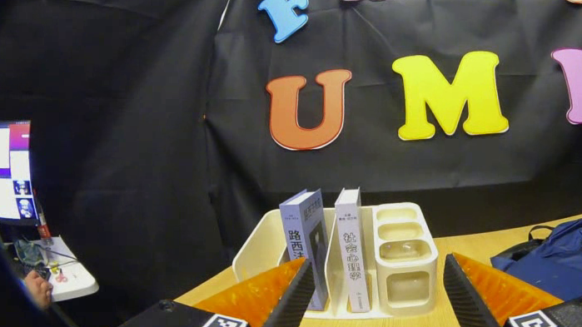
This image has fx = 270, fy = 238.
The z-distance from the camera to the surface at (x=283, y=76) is 89.6 centimetres.
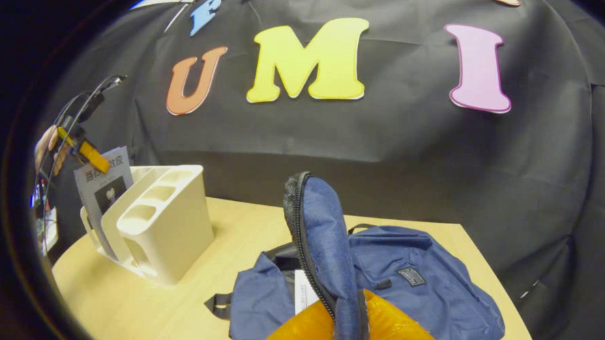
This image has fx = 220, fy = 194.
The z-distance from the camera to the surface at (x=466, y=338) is 13.3 centimetres.
